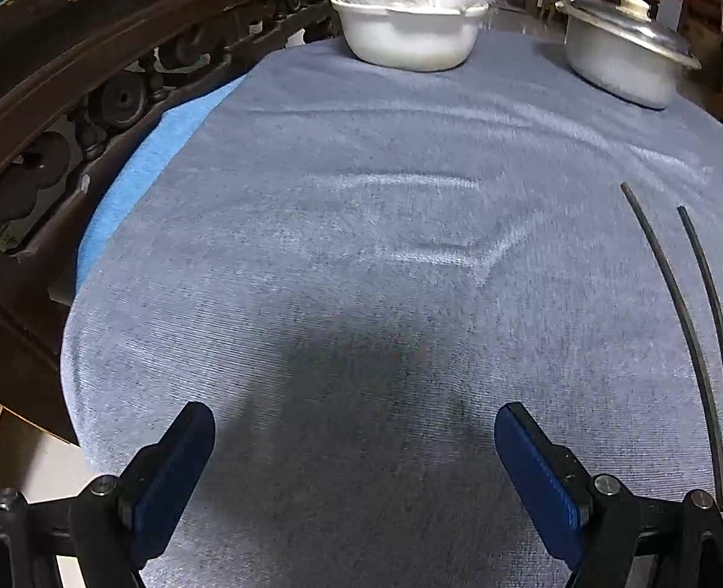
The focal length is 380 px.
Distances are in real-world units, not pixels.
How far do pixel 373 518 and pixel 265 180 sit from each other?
0.222 m

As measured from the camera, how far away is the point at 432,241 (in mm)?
215

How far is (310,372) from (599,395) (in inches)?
5.55

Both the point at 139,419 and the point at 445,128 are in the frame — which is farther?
the point at 445,128

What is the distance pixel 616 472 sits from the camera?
0.429 ft

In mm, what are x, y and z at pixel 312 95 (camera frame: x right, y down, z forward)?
(-47, -197, 339)

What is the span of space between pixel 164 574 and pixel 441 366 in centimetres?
15.8

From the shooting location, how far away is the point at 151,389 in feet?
0.543

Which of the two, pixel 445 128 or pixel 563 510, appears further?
pixel 445 128

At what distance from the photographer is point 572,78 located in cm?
38.6

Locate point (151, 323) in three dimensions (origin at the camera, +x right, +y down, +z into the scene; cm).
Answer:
(-11.6, 1.6, 18.8)

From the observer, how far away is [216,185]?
256 millimetres

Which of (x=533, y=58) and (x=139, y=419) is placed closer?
(x=139, y=419)

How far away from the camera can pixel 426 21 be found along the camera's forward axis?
0.308m

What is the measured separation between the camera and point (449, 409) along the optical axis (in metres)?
0.157

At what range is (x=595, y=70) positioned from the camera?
36.1 cm

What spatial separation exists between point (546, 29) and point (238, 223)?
3938mm

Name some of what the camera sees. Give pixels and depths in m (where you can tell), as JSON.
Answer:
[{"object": "lidded metal pot", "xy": [625, 48], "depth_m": 0.302}, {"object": "round table", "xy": [353, 250], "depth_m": 0.213}, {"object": "dark carved wooden sideboard", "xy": [43, 82]}]
